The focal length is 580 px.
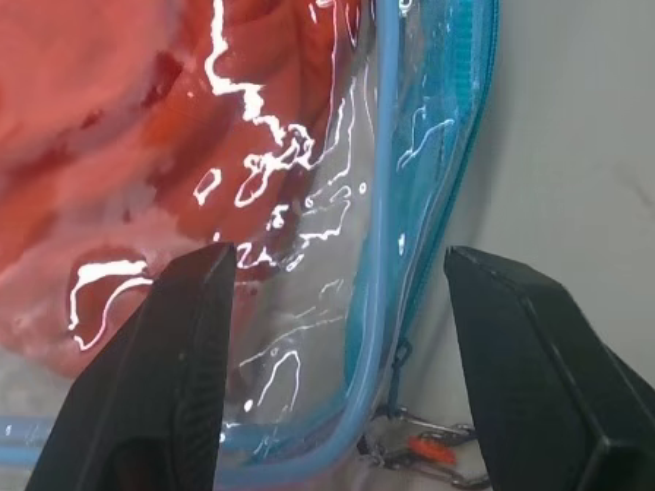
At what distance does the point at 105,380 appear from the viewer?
66 mm

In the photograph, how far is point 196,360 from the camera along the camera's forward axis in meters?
0.070

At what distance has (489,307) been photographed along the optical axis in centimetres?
8.5

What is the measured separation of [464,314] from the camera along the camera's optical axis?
0.094 m

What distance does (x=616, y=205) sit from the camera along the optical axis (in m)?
0.137

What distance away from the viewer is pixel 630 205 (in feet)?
0.450

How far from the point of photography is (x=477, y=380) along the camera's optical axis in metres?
0.088

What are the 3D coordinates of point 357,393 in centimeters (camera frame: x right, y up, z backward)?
(0.5, -2.7, -10.5)

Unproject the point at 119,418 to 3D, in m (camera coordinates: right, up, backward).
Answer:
(-0.022, -0.019, -0.062)

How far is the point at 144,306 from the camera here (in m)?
0.076

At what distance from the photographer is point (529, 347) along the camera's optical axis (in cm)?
7.3

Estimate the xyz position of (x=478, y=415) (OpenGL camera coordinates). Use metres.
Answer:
(0.022, -0.025, -0.087)

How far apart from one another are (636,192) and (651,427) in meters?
0.090

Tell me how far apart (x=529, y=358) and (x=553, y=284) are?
13 mm
